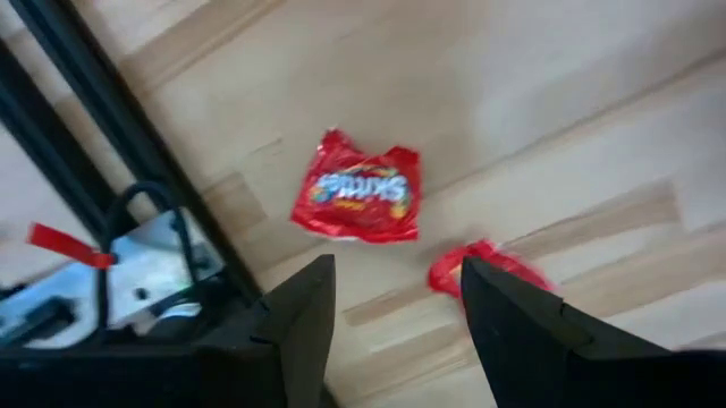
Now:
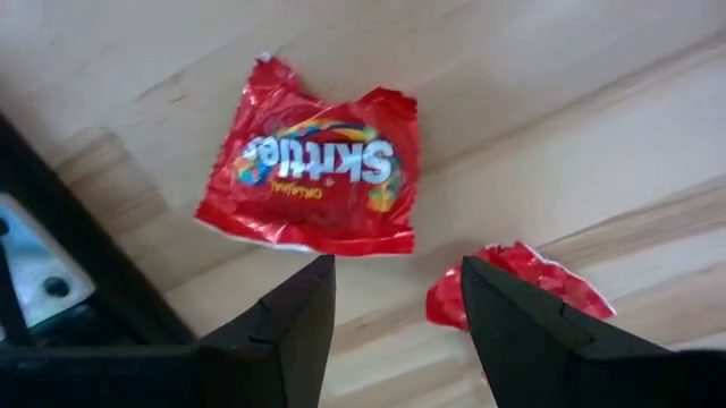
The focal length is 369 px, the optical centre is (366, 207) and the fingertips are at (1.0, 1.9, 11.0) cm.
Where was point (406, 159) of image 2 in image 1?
[413, 186]
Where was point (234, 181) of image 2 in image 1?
[311, 200]
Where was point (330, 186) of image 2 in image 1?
[369, 202]
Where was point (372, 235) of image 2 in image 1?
[393, 232]
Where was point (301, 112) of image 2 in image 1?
[352, 160]
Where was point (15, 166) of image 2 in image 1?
[184, 191]
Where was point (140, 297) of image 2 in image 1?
[244, 275]
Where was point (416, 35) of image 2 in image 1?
[419, 117]
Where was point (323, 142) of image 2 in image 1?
[366, 176]
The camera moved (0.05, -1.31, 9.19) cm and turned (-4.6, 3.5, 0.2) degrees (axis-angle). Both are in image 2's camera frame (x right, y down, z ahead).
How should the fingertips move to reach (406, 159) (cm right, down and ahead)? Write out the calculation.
Same point in image 1: (413, 186)
Lens distortion: small
Without the rotation = (413, 186) rotated by (4.6, -3.5, -0.2) degrees = (390, 156)
Disparity in x = 390 - 406 = -16 px
Pixels from centre = 390 - 366 = 24 px
Depth = (focal length × move right - pixels from centre × move ahead) / disparity = (369 × 0.05 - 24 × 9.19) / (-16) = (18.45 - 220.56) / (-16) = -202.11 / (-16) = 12.6 cm
Right of the camera = (x - centre x) × depth / focal length = (406 - 366) × 12.6 / 369 = 1.4 cm
Down from the camera = (y - centre y) × depth / focal length = (159 - 207) × 12.6 / 369 = -1.6 cm
Offset = (right, down, depth) - fingertips = (1.4, -1.6, 12.6) - (1.0, 1.9, 11.0) = (0.4, -3.5, 1.6) cm
Between the fingers? no
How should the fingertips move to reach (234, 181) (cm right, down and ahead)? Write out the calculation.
Same point in image 1: (311, 200)
Lens distortion: small
Without the rotation = (311, 200) rotated by (4.6, -3.5, -0.2) degrees = (287, 170)
Disparity in x = 287 - 234 = 53 px
Pixels from centre = 287 - 366 = -79 px
Depth = (focal length × move right - pixels from centre × move ahead) / disparity = (369 × 0.05 - (-79) × 9.19) / 53 = (18.45 - (-726.01)) / 53 = 744.46 / 53 = 14.0 cm
Right of the camera = (x - centre x) × depth / focal length = (234 - 366) × 14.0 / 369 = -5.0 cm
Down from the camera = (y - centre y) × depth / focal length = (181 - 207) × 14.0 / 369 = -1.0 cm
Offset = (right, down, depth) - fingertips = (-5.0, -1.0, 14.0) - (1.0, 1.9, 11.0) = (-6.0, -2.9, 3.0) cm
Between the fingers? no
